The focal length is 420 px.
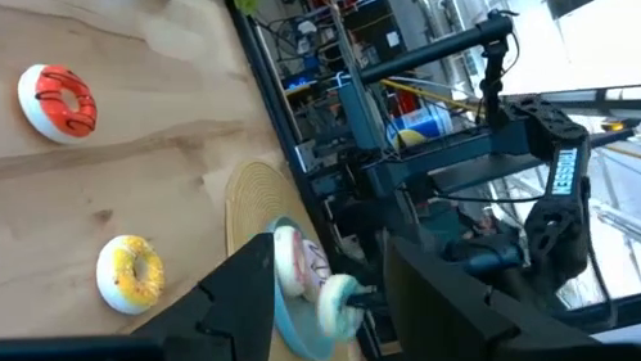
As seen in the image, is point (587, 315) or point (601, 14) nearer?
point (587, 315)

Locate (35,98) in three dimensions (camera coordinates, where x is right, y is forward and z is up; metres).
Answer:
(-0.171, 0.238, 0.049)

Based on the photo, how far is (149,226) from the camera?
0.31 m

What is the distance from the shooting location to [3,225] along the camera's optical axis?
20.6 cm

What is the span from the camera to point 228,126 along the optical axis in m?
0.54

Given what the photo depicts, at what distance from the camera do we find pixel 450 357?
75 mm

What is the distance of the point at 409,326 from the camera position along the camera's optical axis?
0.09m

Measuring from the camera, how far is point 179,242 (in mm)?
336

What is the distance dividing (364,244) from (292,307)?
0.75m

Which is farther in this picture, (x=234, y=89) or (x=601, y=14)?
(x=601, y=14)

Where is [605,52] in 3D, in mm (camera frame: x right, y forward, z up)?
(2639, 3976, 1193)

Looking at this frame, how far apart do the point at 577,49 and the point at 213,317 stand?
504.7cm

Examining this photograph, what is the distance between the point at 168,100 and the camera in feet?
1.35

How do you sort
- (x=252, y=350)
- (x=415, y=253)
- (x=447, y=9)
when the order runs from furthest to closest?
(x=447, y=9)
(x=415, y=253)
(x=252, y=350)

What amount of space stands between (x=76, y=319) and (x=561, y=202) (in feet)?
1.62

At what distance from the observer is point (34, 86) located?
23.9 cm

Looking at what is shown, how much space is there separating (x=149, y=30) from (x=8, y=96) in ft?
0.74

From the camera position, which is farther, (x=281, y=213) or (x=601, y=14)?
(x=601, y=14)

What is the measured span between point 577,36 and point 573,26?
114mm

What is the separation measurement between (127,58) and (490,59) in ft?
3.58

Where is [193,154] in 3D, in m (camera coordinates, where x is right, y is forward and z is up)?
(-0.130, 0.418, 0.026)

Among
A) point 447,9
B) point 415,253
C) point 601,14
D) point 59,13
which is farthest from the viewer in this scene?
point 447,9

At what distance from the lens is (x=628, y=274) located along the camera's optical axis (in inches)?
165.71
